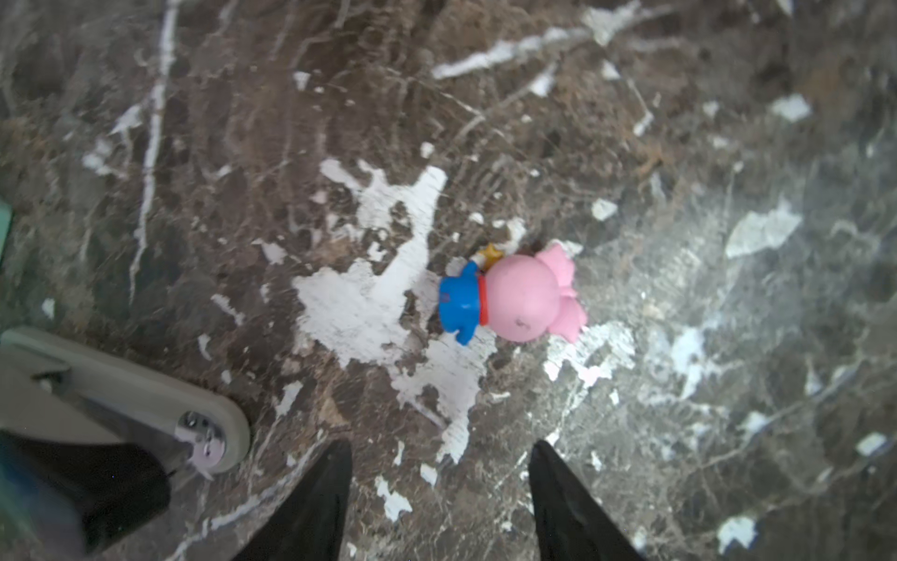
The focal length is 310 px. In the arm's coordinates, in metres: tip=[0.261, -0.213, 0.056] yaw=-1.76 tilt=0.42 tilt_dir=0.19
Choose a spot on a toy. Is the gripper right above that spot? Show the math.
Toy: pixel (521, 298)
Going straight down, the gripper lands at: (455, 392)
Gap right in the image: about 0.025 m
Gap up in the image: about 0.044 m
Image right, in the arm's axes = (cos(yaw), sin(yaw)) = (cos(-1.76), sin(-1.76)) = (-0.188, -0.982)
Image up, in the arm's axes = (-sin(yaw), cos(yaw)) = (0.982, -0.188)
Move = gap right * image right + gap up * image up = 0.025 * (-0.188, -0.982) + 0.044 * (0.982, -0.188) = (0.039, -0.033) m
Target = tip + move = (0.261, -0.213) + (0.039, -0.033) = (0.300, -0.246) m
Distance to move = sqrt(0.039^2 + (-0.033)^2) = 0.051 m
Lined up (within 0.02 m)? 0.051 >= 0.02, so no
